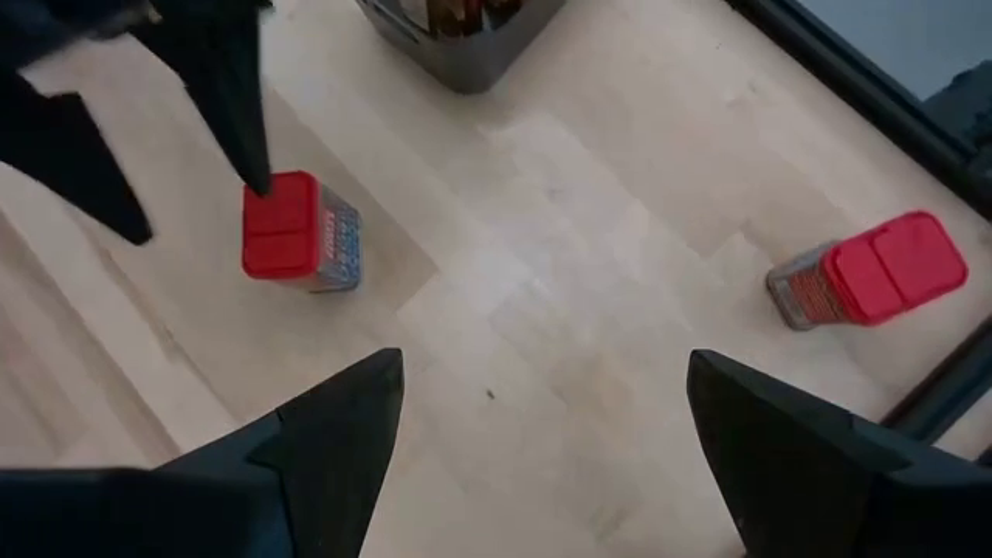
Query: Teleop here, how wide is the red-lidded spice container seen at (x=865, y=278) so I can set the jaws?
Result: 4.7 cm.
